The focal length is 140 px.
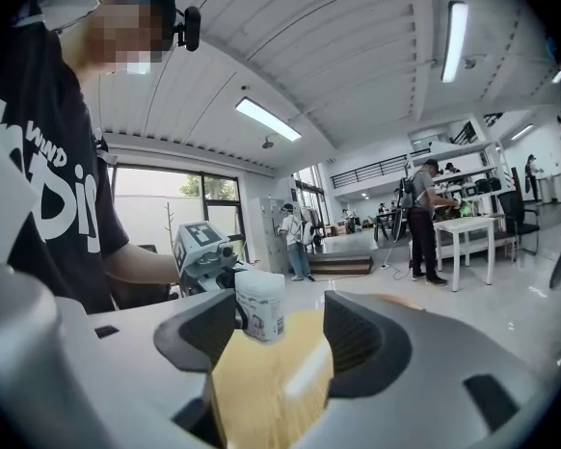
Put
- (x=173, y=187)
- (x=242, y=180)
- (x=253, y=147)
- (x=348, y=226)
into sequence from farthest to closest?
1. (x=348, y=226)
2. (x=242, y=180)
3. (x=253, y=147)
4. (x=173, y=187)

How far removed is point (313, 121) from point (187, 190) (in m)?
2.797

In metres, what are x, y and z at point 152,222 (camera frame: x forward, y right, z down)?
(2.122, -2.310, -0.033)

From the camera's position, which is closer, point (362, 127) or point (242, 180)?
point (362, 127)

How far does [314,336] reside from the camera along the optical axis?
0.407 m

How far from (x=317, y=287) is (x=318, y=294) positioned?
25.4 centimetres

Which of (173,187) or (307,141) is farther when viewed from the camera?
(307,141)

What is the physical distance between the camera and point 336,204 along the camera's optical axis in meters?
4.859

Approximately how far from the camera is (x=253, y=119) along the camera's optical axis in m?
2.083

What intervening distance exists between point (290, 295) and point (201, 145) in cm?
322.2

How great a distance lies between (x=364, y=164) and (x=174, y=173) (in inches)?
206.72

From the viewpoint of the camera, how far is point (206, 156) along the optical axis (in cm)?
260.5

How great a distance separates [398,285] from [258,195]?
3530 millimetres

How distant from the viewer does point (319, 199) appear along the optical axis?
477.8 centimetres

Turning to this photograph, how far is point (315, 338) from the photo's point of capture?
39.6 cm

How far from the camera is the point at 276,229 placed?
338.8 centimetres

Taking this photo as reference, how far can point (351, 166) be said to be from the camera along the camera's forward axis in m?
4.329

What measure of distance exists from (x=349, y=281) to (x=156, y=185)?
12.989ft

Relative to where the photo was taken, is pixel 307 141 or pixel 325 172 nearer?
pixel 307 141

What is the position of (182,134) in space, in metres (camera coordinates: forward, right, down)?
(1.948, -1.664, -1.536)

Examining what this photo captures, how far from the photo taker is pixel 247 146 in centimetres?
286.8

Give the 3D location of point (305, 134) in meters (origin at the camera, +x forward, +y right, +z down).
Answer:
(2.711, 0.518, -1.868)

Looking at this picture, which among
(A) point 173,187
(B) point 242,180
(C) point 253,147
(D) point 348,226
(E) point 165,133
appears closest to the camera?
(E) point 165,133
